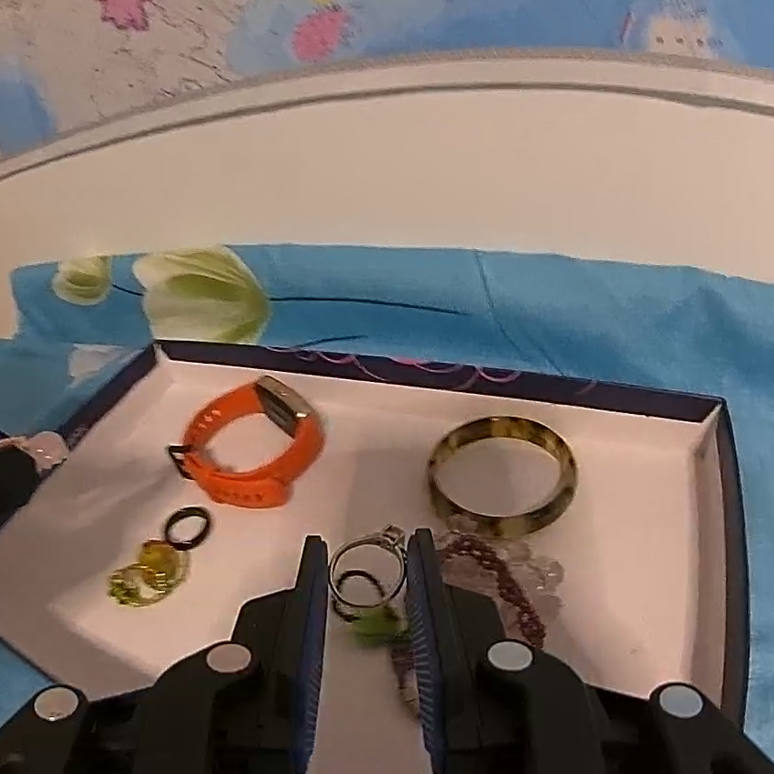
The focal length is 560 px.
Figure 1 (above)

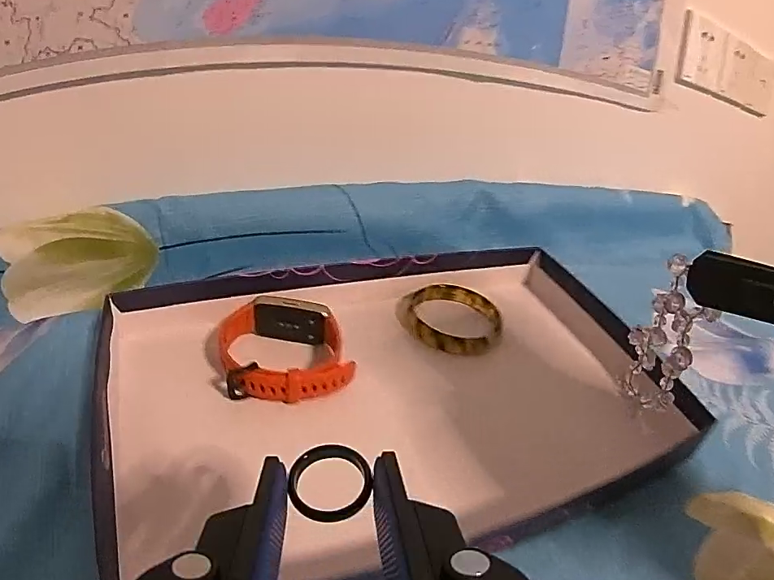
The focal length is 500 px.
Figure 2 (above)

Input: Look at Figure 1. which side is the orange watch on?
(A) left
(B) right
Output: A
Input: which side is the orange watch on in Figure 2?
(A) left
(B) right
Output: A
